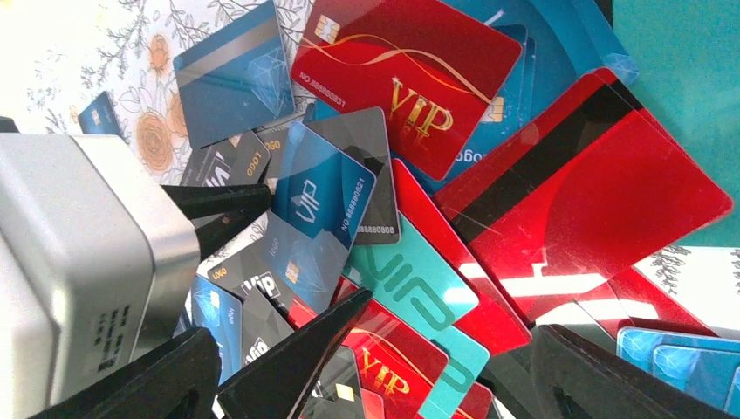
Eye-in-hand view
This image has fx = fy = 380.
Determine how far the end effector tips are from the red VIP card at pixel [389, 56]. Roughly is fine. Around 11 cm to the red VIP card at pixel [389, 56].
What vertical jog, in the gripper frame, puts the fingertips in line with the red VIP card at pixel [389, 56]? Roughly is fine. For the arm to point straight at the red VIP card at pixel [389, 56], its up/down shift in the gripper's frame is 6 cm up.
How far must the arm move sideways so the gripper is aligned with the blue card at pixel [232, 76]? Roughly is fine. For the blue card at pixel [232, 76]: 8 cm to the left.
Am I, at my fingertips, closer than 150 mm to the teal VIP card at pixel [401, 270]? Yes.
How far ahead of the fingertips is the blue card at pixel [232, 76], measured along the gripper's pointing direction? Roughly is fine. Around 13 cm to go.
